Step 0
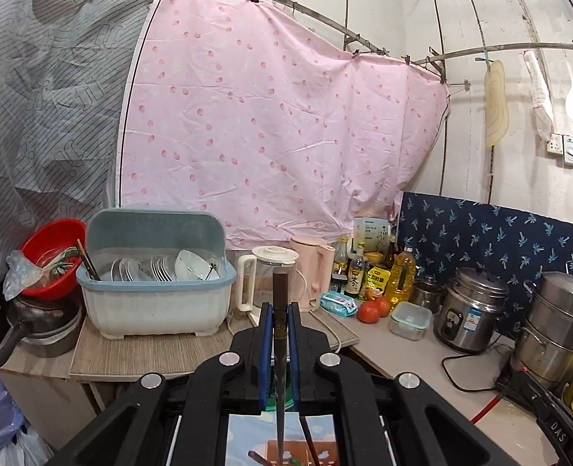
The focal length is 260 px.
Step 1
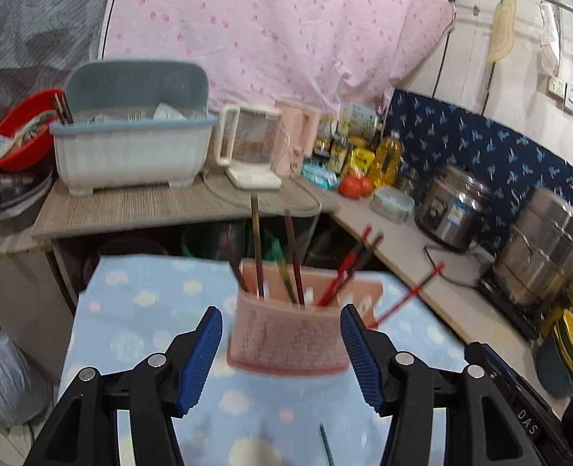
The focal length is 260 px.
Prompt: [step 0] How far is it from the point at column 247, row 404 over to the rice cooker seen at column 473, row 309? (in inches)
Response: 34.4 inches

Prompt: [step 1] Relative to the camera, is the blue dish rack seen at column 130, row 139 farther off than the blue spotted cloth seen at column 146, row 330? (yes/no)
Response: yes

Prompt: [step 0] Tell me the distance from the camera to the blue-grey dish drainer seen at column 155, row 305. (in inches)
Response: 20.4 inches

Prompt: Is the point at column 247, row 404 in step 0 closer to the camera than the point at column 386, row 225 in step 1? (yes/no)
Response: yes

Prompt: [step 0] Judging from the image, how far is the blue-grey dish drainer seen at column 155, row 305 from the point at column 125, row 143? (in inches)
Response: 19.0 inches

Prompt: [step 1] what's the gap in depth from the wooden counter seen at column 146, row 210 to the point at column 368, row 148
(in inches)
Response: 23.8 inches

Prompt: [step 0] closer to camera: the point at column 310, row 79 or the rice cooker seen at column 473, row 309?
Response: the rice cooker seen at column 473, row 309

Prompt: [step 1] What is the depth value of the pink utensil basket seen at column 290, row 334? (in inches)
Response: 10.8 inches

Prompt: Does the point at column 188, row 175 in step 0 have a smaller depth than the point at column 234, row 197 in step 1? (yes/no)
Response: no

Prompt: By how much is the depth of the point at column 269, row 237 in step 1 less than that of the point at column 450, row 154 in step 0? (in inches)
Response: 6.3 inches

